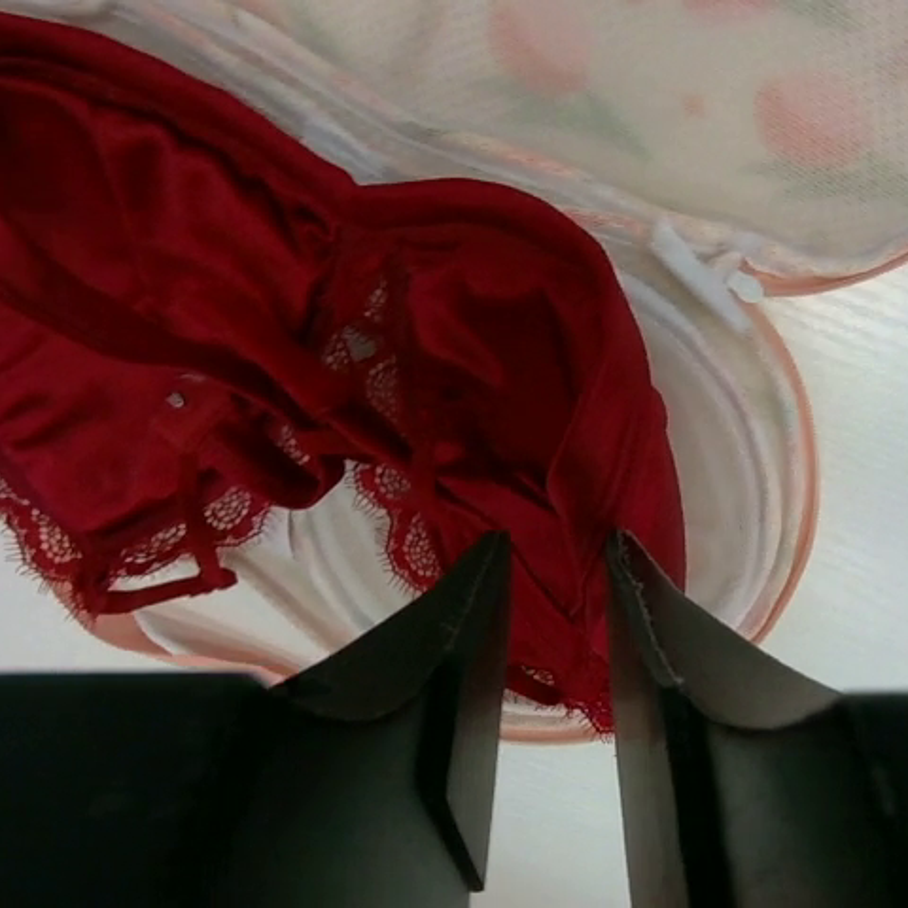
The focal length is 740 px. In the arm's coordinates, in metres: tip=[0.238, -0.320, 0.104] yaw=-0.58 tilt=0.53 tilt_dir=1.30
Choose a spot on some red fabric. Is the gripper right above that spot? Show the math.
Red fabric: pixel (190, 322)
Spot straight below the gripper: (575, 500)
Error right in the picture ~ -0.104 m
Error up in the picture ~ 0.036 m
Picture right, in the arm's axes = (cos(yaw), sin(yaw)) = (cos(-0.58), sin(-0.58)) = (0.836, -0.548)
Picture up, in the arm's axes = (-sin(yaw), cos(yaw)) = (0.548, 0.836)
Move = error right * picture right + error up * picture up = -0.104 * (0.836, -0.548) + 0.036 * (0.548, 0.836) = (-0.067, 0.087) m
Target = tip + move = (0.238, -0.320) + (-0.067, 0.087) = (0.171, -0.233) m
Distance to move = sqrt((-0.067)**2 + 0.087**2) = 0.110 m
Lined up (within 0.02 m)? 0.110 >= 0.02, so no
